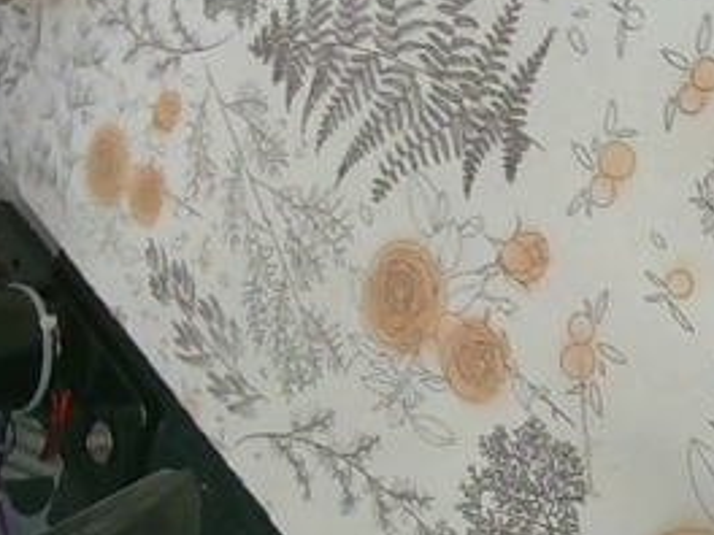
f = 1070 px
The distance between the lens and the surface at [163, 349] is 490 millimeters.
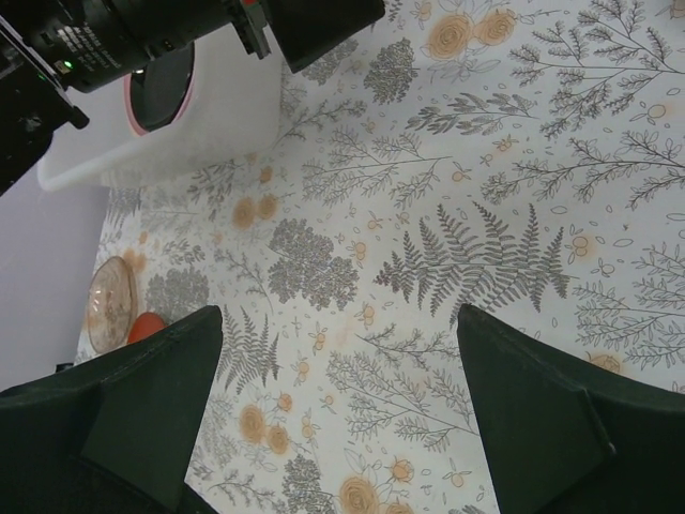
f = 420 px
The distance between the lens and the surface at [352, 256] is 398 millimeters.
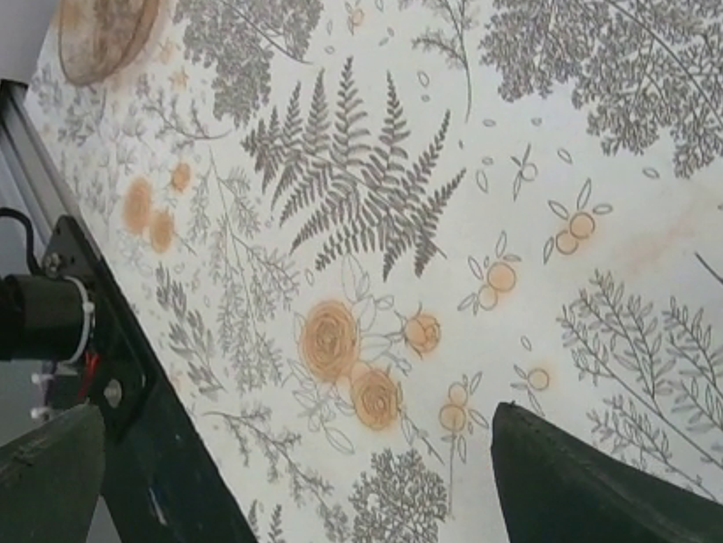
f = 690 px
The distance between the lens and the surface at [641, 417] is 237 millimeters.
